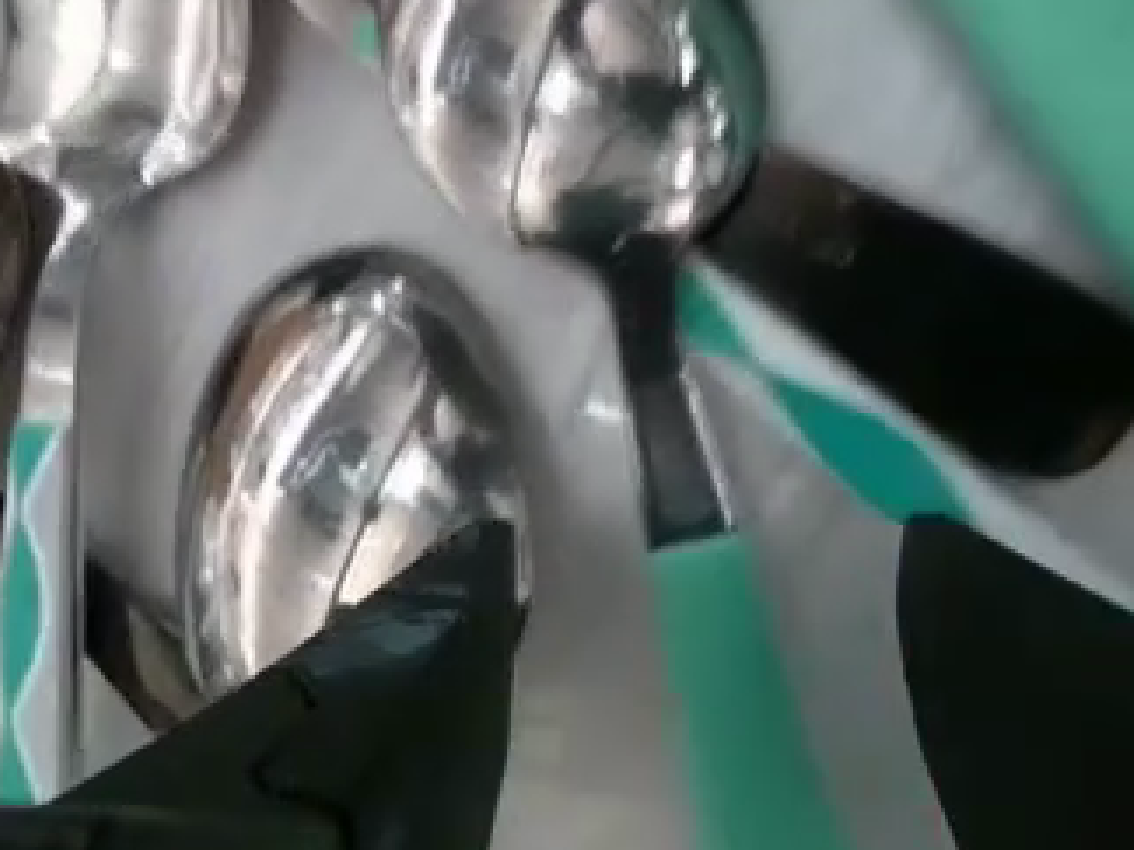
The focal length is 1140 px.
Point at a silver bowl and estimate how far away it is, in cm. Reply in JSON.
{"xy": [351, 456], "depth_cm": 11.9}
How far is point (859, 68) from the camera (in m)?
0.117
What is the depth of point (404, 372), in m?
0.120
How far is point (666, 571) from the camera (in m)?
0.111
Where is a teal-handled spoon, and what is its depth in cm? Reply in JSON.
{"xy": [736, 704], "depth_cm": 10.9}
